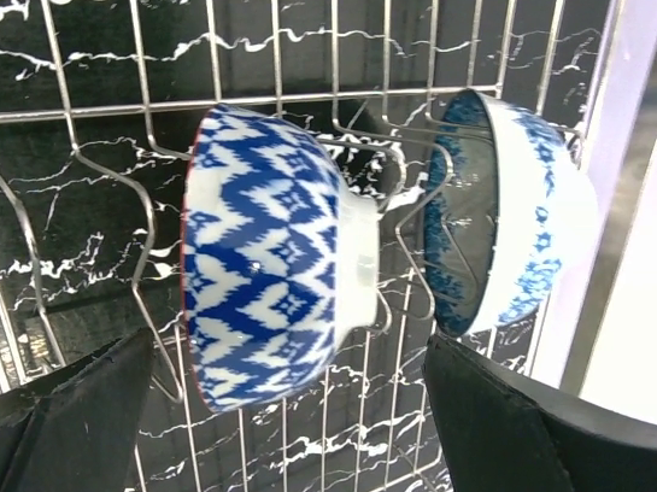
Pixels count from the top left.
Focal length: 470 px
Query: Is the gripper currently to the right of the dish rack at (x=5, y=343), so that it must move left?
Result: yep
Query: Find which of the round ceramic bowl at (x=281, y=244) and the blue-and-white patterned bowl at (x=517, y=206) is closer to the robot's fingertips. Reply in plain English.
Result: Go with the round ceramic bowl.
Query: Along the direction of approach, how far does the dish rack at (x=5, y=343) lie ahead of the tips? Reply in plain English.
Result: About 3.8 centimetres, forward only.
